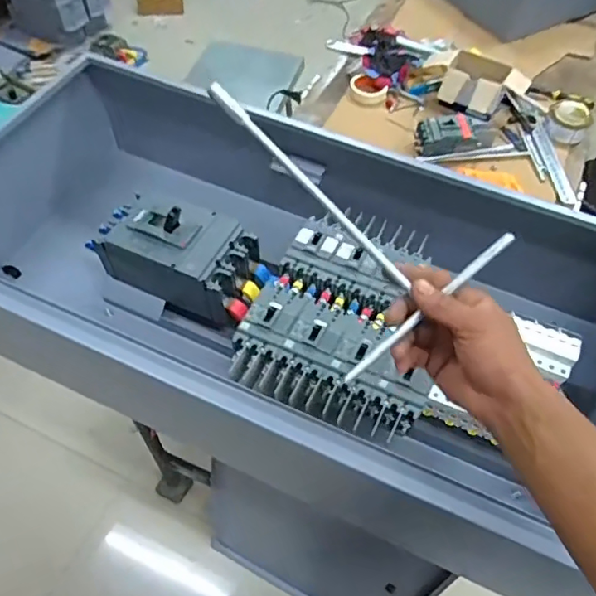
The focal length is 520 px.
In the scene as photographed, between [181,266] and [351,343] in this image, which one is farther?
[181,266]

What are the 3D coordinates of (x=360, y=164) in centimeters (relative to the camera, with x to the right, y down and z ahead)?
(11.7, -23.8, 103.4)

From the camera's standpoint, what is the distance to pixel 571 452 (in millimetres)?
371

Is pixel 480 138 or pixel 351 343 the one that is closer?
pixel 351 343

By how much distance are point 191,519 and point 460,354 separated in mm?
1247

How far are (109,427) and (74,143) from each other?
74.1 centimetres

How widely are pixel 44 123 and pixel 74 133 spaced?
66mm

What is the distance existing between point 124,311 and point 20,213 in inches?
12.50

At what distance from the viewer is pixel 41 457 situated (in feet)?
6.453

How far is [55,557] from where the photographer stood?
6.335 ft

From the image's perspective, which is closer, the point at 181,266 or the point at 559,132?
the point at 181,266

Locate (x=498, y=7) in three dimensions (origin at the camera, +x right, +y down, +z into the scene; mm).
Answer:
(565, -791, 1616)

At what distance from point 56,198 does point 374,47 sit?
0.902m

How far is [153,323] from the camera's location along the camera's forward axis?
976 millimetres

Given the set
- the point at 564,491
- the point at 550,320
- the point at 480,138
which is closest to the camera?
the point at 564,491

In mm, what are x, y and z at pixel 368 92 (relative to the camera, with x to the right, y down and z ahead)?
(182, -508, 1441)

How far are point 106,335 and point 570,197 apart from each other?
1.056 m

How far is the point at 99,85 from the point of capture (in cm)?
120.3

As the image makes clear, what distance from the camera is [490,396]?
0.402m

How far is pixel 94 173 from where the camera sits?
1233 millimetres

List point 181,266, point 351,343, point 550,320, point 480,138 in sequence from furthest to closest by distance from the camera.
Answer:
1. point 480,138
2. point 550,320
3. point 181,266
4. point 351,343

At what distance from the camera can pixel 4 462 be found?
193.2cm

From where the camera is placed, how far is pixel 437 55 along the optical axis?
4.788ft
